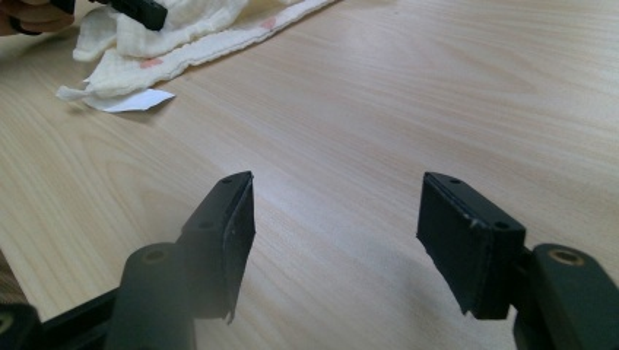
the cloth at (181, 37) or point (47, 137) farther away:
The cloth at (181, 37)
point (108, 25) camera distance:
27.9 cm
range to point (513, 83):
17.3 cm
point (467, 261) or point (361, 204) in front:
Point (467, 261)
